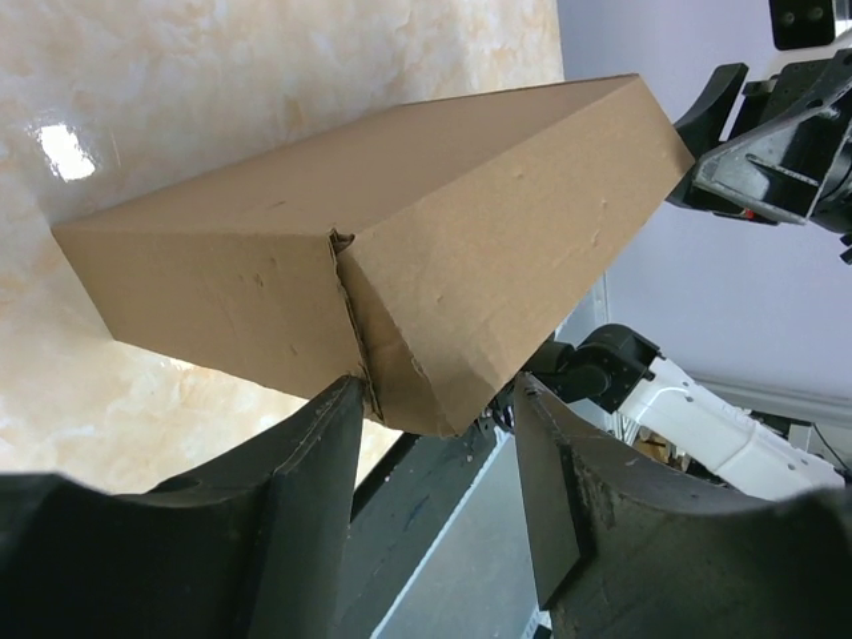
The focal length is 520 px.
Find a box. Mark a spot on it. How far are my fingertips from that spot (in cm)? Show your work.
Where the fingertips would meet: pixel (436, 387), depth ~ 14.9 cm
Box: pixel (404, 249), depth ~ 14.0 cm
Ahead = object depth - fingertip depth = 14.0 - 14.9 = -0.9 cm
Right of the fingertips ~ -0.9 cm
Down from the fingertips ~ -3.8 cm
Straight-line distance = sqrt(ahead**2 + right**2 + down**2) = sqrt((-0.9)**2 + (-0.9)**2 + (-3.8)**2) = 4.0 cm
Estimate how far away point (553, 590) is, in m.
0.098
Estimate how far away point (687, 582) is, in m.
0.052
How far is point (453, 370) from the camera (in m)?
0.145
